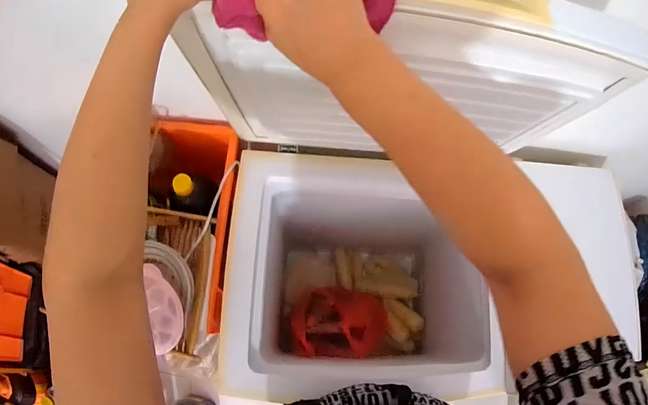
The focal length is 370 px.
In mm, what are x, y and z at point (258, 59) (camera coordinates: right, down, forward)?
(-74, -154, 379)

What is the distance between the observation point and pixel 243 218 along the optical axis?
0.751m

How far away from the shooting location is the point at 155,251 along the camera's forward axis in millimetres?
589

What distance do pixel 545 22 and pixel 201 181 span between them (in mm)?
683

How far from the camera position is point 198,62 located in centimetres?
41.9

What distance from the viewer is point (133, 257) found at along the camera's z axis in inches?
9.63

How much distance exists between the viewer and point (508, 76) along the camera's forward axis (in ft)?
1.172

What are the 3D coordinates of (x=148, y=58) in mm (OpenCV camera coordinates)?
(-136, -103, 243)

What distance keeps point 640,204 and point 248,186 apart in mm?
1434

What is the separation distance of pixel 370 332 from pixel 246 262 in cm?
44.0

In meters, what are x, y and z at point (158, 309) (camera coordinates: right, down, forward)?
(-0.280, 0.186, 0.565)

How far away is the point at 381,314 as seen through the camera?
1041mm

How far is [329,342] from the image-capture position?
0.910m

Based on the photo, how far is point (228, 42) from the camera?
353mm

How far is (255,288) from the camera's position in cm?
71.1

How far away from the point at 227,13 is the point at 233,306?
55.8cm
